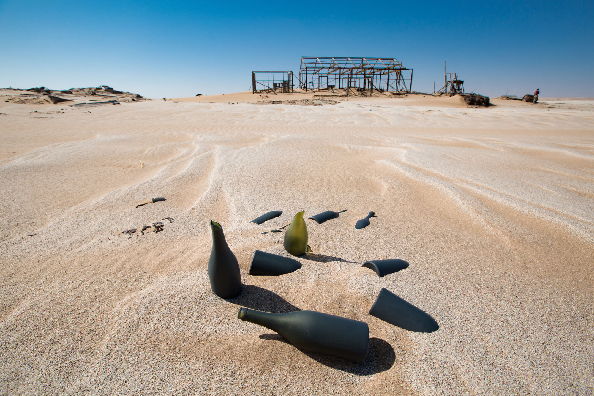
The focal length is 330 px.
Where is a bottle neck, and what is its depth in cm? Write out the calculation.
Location: (259, 318)
Edge pixels: (238, 312), (278, 323)
Span in pixels = sqrt((278 - 238)^2 + (323 - 312)^2) = 41 px
Actual span ≈ 8.7 cm
Distance = focal length * actual span / span in pixels = 330 * 8.7 / 41 = 70.0 cm
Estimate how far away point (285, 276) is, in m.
0.98
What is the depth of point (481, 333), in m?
0.77
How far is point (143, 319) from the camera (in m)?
0.80
